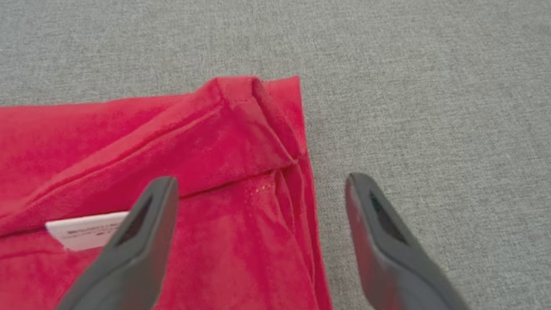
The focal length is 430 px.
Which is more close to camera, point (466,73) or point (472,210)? point (472,210)
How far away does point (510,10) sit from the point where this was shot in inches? 9.2 inches
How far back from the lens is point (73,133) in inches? 6.8 inches
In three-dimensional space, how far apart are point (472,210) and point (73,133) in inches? 6.5 inches
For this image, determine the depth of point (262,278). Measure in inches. 6.0 inches
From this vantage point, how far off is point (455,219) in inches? 6.5 inches
